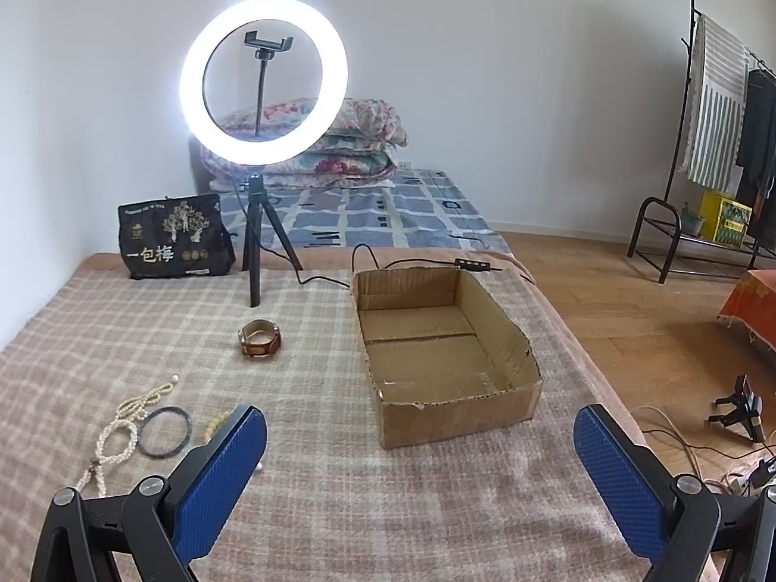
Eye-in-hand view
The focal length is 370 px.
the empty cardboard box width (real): 0.187 m.
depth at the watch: 0.456 m.
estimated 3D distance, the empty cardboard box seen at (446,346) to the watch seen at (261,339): 0.246 m.
